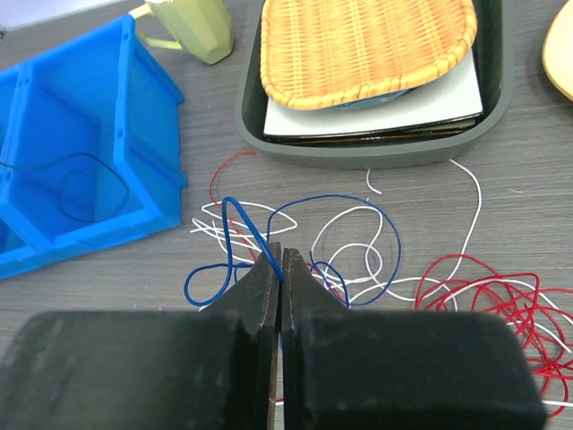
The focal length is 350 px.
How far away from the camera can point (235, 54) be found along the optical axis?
0.484m

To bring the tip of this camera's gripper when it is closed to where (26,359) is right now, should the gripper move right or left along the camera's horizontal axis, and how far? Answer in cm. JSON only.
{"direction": "left", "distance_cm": 2.1}

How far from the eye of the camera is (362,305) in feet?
1.039

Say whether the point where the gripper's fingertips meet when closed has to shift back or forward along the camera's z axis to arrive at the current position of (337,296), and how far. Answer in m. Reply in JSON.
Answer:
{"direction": "forward", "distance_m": 0.176}

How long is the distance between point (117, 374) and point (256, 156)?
1.278 ft

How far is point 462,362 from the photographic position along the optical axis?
0.104 ft

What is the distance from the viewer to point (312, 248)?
349mm

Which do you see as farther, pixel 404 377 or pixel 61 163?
pixel 61 163

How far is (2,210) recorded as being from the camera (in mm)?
351

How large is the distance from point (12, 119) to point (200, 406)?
0.487 metres

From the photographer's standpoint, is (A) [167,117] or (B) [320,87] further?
(A) [167,117]

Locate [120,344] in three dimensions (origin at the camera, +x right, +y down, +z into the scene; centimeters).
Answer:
(-1.6, 1.2, 3.2)

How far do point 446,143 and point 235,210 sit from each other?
0.224 m

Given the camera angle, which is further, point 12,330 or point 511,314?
point 12,330

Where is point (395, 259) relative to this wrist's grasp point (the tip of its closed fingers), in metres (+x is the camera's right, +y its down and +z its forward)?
(0.101, 0.023, 0.173)

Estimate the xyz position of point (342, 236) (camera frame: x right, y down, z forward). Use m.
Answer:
(0.053, 0.022, 0.345)

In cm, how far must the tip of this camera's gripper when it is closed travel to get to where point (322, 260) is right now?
19.8

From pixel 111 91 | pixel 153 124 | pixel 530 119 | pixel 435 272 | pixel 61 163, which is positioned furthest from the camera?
pixel 111 91

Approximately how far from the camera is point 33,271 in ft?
1.481

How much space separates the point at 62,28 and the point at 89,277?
0.515 m

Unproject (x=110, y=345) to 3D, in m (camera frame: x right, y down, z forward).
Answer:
(-0.016, 0.012, 0.032)

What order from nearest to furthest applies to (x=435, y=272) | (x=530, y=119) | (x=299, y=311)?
(x=299, y=311), (x=435, y=272), (x=530, y=119)

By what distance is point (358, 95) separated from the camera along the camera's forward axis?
0.303 m

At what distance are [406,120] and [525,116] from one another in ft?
0.380

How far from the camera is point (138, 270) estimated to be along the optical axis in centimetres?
40.4

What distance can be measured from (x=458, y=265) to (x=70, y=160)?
45.8cm

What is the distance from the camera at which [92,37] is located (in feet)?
1.330
